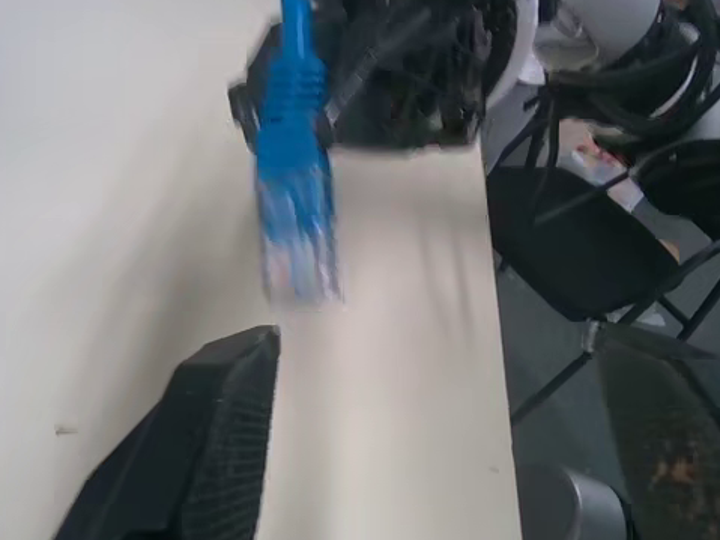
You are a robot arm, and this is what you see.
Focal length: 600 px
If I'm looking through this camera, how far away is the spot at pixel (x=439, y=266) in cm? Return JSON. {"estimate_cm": 32.5}
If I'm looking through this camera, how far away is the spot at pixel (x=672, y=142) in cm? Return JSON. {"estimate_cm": 30.0}
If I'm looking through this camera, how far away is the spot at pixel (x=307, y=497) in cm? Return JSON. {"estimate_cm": 20.2}
